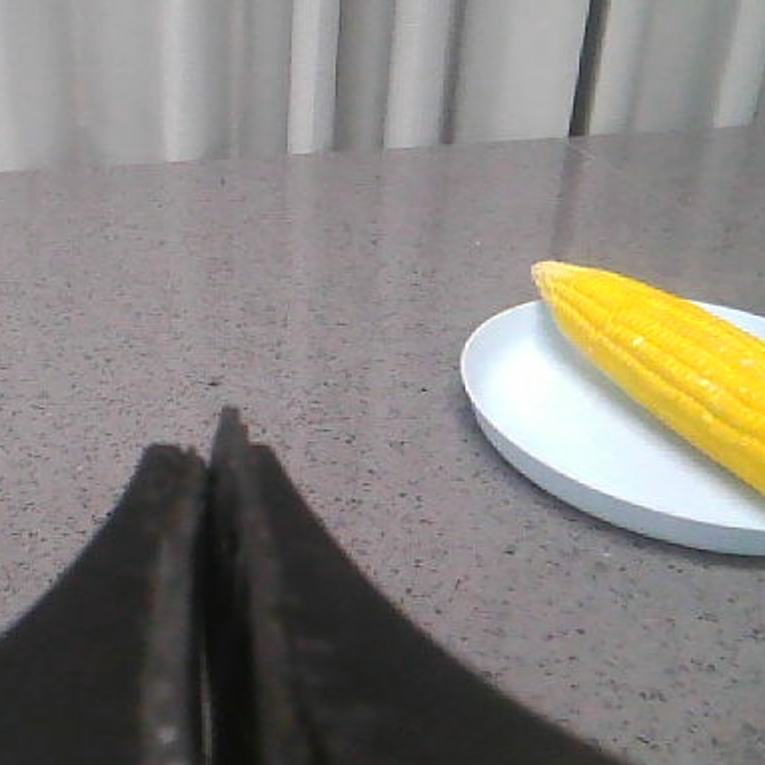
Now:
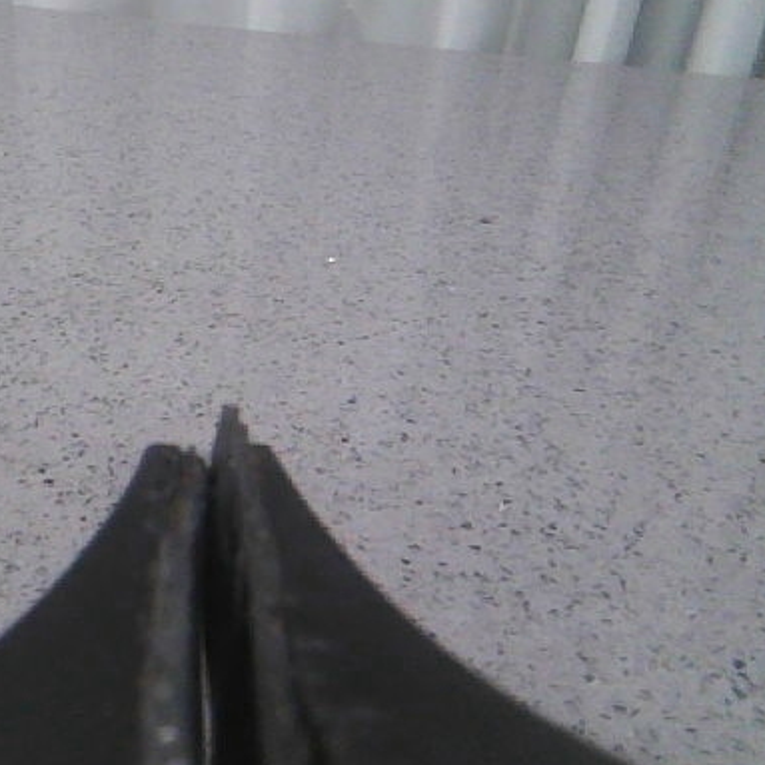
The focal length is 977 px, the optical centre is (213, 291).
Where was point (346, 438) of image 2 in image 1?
hidden
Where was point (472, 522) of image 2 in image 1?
hidden
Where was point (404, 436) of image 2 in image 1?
hidden
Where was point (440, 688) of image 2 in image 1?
on the gripper
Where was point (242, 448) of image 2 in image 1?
on the gripper
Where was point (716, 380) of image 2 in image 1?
[404, 531]
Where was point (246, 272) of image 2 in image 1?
[4, 509]
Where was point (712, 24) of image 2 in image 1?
[398, 104]
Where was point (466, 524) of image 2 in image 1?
hidden
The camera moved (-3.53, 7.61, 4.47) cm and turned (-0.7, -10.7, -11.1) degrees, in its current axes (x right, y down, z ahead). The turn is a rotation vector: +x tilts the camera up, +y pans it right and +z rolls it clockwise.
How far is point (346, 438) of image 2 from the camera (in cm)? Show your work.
Same point in image 1: hidden, so can't triangulate
Depth by eye ~ 26.0 cm
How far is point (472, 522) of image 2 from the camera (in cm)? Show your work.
Same point in image 1: hidden, so can't triangulate
Depth by eye ~ 23.3 cm
